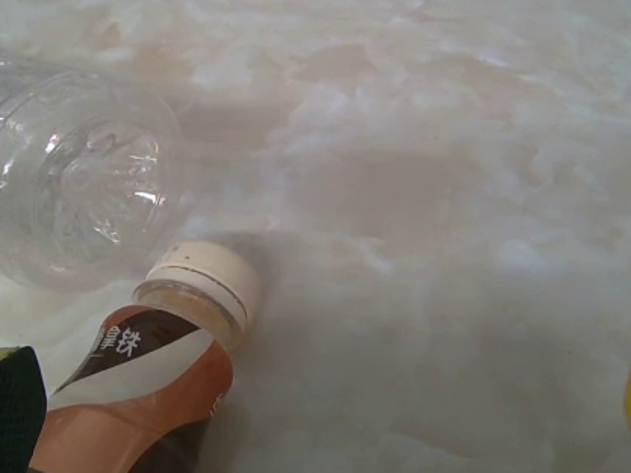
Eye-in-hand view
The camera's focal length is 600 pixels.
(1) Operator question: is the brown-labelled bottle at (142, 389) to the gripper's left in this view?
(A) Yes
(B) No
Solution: A
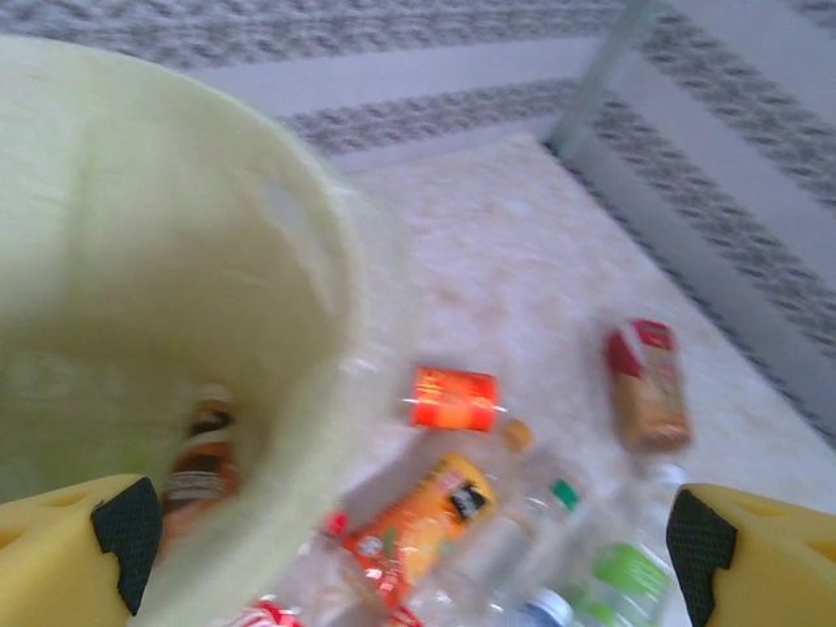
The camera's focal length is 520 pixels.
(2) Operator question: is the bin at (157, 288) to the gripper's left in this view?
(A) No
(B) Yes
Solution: B
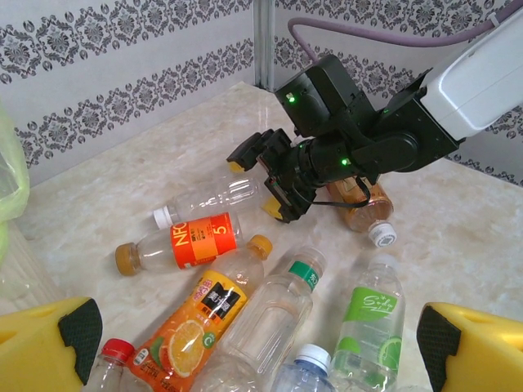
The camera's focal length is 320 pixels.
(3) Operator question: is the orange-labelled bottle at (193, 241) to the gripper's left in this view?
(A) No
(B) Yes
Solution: B
